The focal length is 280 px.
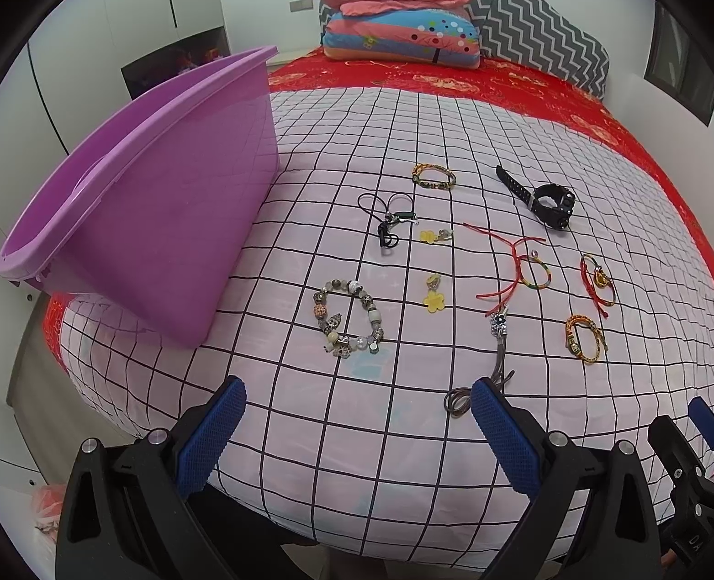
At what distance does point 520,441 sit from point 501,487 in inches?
6.36

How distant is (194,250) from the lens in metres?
0.203

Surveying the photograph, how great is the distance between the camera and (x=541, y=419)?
18.3cm

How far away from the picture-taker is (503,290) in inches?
9.94

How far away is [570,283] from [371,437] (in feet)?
0.894

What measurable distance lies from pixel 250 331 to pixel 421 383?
156 mm

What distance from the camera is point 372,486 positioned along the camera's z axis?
0.175 metres

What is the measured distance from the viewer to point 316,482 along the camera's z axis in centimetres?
18.0

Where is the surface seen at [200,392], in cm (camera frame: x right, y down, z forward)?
(-14.1, 9.0, 21.1)

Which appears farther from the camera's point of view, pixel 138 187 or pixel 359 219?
pixel 359 219

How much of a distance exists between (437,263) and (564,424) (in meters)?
0.204

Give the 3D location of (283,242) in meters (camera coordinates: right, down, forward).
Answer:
(-0.079, -0.052, 0.293)

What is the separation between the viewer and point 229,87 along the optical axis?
0.181 metres

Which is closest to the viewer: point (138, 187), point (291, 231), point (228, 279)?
point (138, 187)

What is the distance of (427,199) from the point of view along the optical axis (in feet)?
1.085

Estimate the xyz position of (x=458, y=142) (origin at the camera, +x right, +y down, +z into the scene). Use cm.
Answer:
(17.8, -26.1, 42.0)

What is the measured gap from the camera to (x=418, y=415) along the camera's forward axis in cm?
19.9

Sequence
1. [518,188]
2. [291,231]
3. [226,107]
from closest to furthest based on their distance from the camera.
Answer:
[226,107], [291,231], [518,188]

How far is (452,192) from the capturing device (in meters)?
0.338

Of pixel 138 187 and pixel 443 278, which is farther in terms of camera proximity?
pixel 443 278

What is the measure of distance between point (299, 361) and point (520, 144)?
557mm

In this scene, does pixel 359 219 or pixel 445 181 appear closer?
pixel 359 219

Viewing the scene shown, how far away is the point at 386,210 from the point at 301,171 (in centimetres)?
14.6
